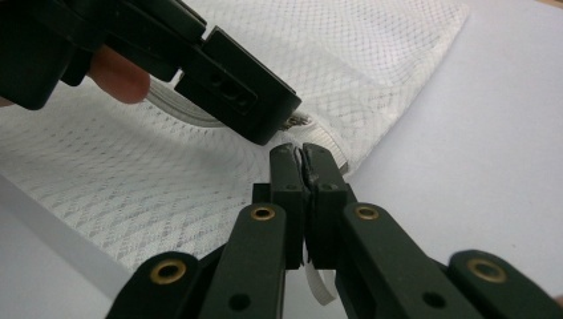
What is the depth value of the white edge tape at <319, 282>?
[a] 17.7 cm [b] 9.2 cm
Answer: b
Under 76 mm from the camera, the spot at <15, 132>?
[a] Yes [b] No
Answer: b
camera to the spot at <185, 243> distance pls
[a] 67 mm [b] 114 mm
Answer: b
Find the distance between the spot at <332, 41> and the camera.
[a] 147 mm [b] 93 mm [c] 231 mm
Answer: c
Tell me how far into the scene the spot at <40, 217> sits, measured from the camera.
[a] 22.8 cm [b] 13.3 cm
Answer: b
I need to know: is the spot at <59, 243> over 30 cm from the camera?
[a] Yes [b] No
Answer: b
